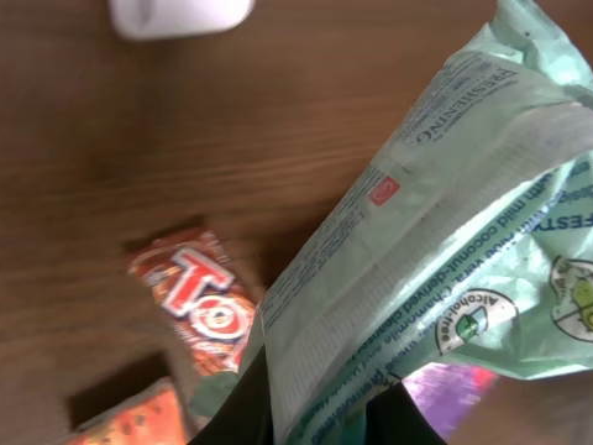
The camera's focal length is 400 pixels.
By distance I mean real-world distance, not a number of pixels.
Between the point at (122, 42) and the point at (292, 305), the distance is 24.7 cm.
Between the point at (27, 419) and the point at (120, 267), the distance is 8.4 cm.
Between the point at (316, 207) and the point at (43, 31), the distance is 19.7 cm.
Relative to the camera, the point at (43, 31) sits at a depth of 24.4 cm.
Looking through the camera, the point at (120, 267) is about 23.0 cm away.
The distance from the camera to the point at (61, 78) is 24.1 cm.
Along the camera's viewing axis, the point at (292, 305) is 8.0 cm out.
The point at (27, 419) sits 20.2 cm from the camera.
